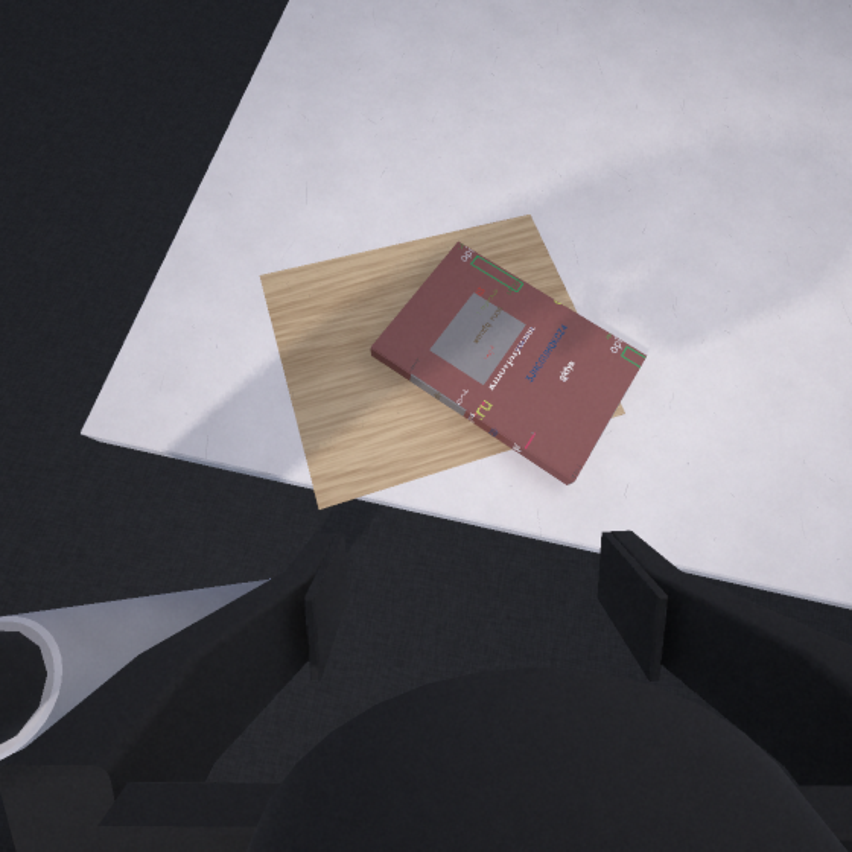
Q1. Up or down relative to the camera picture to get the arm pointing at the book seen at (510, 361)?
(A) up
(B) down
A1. A

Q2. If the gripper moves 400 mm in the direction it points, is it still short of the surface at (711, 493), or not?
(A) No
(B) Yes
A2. A

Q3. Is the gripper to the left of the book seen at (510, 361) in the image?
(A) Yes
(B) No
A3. A

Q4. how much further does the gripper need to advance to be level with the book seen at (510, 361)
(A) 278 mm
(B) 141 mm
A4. A

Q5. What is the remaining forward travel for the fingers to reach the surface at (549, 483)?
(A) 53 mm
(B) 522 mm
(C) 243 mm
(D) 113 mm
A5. C

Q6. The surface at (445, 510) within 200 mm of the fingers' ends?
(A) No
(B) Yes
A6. A

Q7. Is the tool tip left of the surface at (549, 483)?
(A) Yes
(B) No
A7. A

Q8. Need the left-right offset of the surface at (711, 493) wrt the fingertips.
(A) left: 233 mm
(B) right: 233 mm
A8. B

